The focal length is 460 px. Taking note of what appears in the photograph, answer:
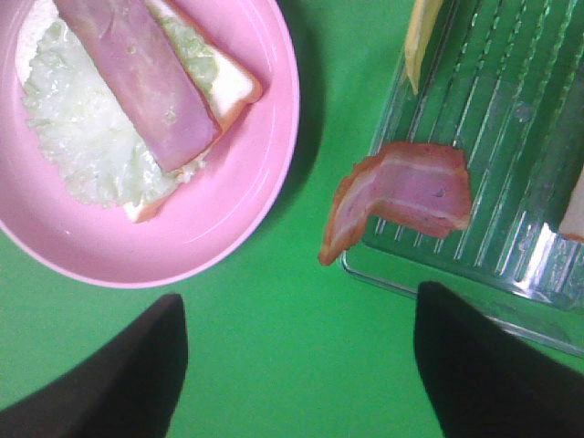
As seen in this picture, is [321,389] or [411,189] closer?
[411,189]

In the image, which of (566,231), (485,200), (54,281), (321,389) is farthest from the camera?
(54,281)

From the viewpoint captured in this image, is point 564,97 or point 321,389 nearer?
point 564,97

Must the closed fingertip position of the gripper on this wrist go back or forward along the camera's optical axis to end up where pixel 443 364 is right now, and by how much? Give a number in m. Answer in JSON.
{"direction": "back", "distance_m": 0.020}

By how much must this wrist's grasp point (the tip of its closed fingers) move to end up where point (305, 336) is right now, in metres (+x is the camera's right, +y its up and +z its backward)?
(0.008, -0.052, -0.163)

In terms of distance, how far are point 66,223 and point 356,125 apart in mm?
192

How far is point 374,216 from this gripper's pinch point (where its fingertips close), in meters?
0.155

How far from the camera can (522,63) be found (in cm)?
24.6

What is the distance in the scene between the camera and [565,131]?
245 millimetres

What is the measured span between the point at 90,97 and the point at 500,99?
0.748 ft

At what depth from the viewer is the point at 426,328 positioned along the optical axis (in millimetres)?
110

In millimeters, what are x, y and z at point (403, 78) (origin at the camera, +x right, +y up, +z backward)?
(62, 69, -253)

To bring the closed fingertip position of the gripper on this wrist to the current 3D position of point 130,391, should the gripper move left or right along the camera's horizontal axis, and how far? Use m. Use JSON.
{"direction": "left", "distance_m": 0.029}

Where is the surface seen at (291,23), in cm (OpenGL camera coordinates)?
(0.0, 10.5, -26.7)

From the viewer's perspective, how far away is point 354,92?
0.264 metres

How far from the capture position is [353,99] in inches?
10.40

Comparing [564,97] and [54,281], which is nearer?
[564,97]

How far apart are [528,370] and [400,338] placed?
0.668ft

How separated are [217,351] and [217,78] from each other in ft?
0.560

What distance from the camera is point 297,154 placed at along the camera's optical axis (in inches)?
10.78

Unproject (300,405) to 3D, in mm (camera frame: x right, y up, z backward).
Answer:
(5, -128, -289)

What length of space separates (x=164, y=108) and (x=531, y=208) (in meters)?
0.207

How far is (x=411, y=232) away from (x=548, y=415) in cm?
20.2

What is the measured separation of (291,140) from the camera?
238 mm

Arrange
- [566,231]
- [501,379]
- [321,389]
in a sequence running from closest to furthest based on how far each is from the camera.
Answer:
[501,379]
[566,231]
[321,389]

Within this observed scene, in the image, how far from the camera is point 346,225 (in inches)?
7.87

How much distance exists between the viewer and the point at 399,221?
259 millimetres
